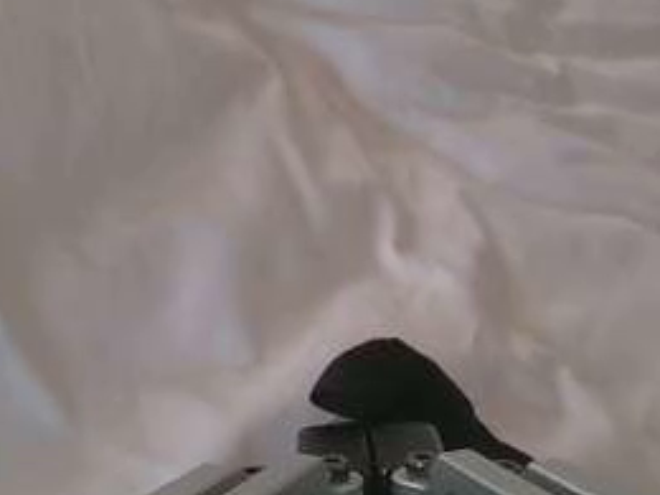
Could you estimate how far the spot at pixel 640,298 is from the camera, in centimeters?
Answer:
about 56.0 cm
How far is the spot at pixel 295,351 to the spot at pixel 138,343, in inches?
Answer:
about 2.5 in
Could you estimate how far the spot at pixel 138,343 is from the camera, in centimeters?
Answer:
about 31.0 cm
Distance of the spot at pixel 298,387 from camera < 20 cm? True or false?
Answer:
false
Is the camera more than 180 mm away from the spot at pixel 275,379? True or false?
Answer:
true
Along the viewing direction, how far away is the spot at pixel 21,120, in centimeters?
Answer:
about 30.7 cm
